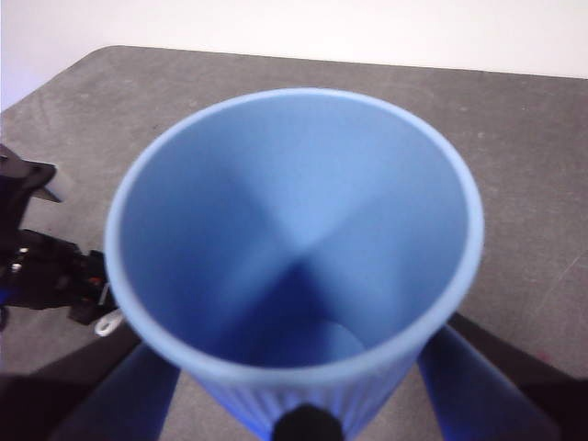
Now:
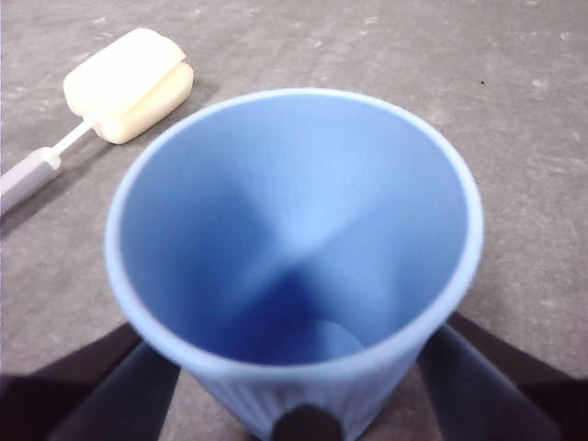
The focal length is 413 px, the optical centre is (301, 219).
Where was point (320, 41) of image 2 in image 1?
hidden
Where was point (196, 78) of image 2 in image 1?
hidden
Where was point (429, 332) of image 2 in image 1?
on the gripper
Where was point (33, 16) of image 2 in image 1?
[153, 128]
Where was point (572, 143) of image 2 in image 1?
hidden
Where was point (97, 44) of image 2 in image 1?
hidden
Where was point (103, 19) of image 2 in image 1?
hidden
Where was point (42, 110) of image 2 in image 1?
hidden
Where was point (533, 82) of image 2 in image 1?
hidden
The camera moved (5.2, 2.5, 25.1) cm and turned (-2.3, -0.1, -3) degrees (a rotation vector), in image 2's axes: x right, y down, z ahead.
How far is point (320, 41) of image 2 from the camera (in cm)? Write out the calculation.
Same point in image 1: hidden, so can't triangulate
Estimated depth ≈ 37.1 cm
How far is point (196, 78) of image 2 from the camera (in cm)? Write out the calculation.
Same point in image 1: hidden, so can't triangulate
Estimated depth ≈ 33.9 cm
